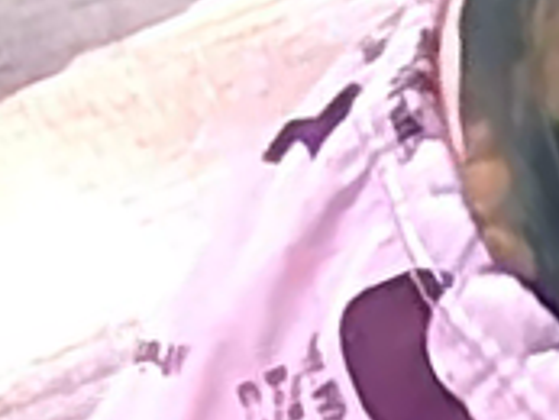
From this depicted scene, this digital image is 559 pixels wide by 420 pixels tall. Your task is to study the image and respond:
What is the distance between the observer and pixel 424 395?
0.231 m

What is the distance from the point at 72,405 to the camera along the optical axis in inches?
37.09

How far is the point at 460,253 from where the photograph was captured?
22.9 centimetres

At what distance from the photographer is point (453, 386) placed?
0.752ft

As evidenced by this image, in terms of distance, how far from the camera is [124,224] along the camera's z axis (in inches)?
40.79

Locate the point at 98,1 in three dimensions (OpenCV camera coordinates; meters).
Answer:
(-0.122, -0.142, 1.290)

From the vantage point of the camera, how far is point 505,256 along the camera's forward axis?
226mm

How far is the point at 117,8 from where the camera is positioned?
1.287m

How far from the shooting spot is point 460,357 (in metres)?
0.229

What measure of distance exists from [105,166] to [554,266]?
88.5 centimetres

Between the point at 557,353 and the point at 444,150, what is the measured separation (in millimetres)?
30

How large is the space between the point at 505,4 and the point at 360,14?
3.291ft

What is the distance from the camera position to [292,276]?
0.246m

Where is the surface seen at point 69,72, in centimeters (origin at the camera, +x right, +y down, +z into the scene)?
(-13.4, -8.8, 121.4)

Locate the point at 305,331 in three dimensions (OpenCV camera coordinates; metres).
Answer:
(0.003, 0.015, 0.247)

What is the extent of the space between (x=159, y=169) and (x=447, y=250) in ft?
2.800
